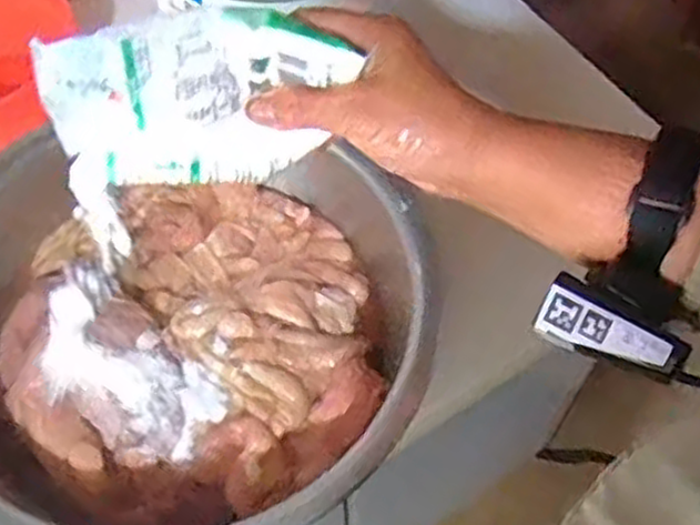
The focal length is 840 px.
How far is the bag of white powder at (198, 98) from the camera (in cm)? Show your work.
Endpoints: (33, 71), (367, 58)
Real size ~ 16.9 cm
Size in pixels = sqrt((367 - 33)**2 + (71 - 58)**2) = 334 px
Distance from the camera = focal length * real size / size in pixels = 840 * 16.9 / 334 = 42.5 cm
